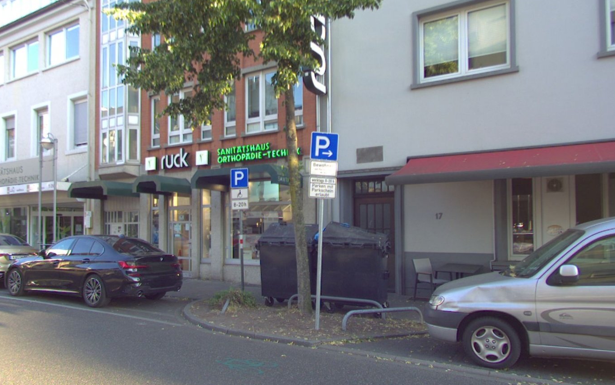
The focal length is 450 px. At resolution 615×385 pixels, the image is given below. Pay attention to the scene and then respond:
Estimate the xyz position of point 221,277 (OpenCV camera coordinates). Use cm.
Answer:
(-244, 234, 1247)

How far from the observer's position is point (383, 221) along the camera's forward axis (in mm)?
10955

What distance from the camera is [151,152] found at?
14097 mm

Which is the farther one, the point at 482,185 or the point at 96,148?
the point at 96,148

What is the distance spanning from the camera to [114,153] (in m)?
15.7

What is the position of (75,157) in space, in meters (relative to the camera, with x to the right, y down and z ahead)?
(-8.63, -1.30, 15.97)

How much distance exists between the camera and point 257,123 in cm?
1248

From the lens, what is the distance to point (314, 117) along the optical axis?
1152cm

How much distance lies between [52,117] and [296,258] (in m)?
14.2

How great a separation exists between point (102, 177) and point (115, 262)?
7634mm

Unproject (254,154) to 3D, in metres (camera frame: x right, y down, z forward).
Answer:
(-1.45, -1.00, 12.09)

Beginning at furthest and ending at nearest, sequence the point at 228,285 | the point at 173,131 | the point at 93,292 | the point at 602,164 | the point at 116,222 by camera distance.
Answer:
the point at 116,222 > the point at 173,131 > the point at 228,285 > the point at 93,292 > the point at 602,164

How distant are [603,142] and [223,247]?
8.87m

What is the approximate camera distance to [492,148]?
383 inches

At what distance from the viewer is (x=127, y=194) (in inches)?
540

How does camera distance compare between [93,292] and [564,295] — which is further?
[93,292]

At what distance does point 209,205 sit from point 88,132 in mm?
5821

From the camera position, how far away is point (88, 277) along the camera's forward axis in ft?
28.2

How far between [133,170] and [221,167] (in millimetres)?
3502

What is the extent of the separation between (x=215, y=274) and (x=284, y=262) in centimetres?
460

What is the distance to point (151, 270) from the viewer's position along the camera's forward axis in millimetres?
8451

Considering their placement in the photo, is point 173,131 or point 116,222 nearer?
point 173,131

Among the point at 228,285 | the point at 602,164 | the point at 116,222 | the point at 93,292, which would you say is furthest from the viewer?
the point at 116,222
